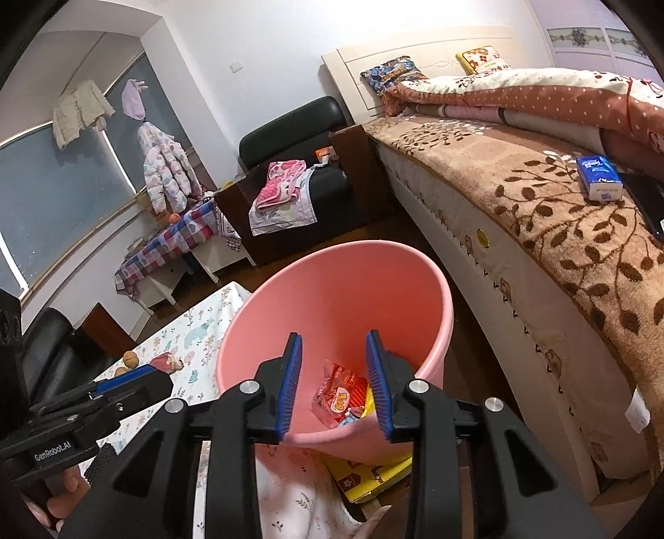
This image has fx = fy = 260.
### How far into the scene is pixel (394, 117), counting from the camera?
Around 122.7 centimetres

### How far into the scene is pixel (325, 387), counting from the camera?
Around 35.3 centimetres

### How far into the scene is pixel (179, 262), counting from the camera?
Around 202.1 centimetres

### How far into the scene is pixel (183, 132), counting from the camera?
Around 166.5 centimetres

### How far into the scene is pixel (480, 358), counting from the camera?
Around 56.1 centimetres

